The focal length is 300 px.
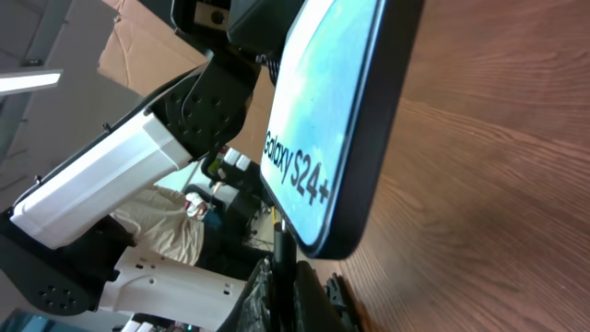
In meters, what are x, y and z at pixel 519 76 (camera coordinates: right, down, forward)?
(0.346, -0.134, 0.448)

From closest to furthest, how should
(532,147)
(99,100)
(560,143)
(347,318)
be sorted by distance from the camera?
(560,143)
(532,147)
(347,318)
(99,100)

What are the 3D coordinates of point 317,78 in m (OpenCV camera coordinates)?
(0.006, -0.020, 0.069)

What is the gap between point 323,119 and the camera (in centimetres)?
6.2

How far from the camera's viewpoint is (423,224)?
0.47 meters

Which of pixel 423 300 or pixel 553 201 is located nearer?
pixel 553 201

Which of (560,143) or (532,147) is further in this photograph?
(532,147)

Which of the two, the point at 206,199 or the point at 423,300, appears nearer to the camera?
the point at 423,300

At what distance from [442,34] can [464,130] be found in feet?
1.14

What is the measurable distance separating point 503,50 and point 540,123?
0.635ft

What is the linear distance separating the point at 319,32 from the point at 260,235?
351.9 centimetres

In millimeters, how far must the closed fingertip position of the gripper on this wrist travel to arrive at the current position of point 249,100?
166

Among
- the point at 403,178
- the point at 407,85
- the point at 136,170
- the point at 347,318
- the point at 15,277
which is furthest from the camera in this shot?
the point at 407,85

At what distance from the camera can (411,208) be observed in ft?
1.67

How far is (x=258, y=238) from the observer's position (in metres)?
3.46

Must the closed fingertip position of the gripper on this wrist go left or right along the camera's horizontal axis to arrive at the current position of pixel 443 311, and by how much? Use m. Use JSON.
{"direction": "right", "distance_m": 0.189}

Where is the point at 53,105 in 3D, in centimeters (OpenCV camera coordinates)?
(-278.4, -68.6, 343.5)

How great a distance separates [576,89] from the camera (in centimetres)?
36.3

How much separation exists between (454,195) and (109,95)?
157.48 inches

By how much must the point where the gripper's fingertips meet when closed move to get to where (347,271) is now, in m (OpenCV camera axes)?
(0.106, 0.172, 0.480)

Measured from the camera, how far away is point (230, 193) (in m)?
3.59

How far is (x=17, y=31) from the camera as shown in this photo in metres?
3.09

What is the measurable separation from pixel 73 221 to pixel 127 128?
11.5cm

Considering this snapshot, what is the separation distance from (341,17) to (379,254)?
20.38 inches

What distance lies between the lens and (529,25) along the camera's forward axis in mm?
484

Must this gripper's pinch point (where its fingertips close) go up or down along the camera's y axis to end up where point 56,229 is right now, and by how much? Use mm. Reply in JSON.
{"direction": "down", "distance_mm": 26}

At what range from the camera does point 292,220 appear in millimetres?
68
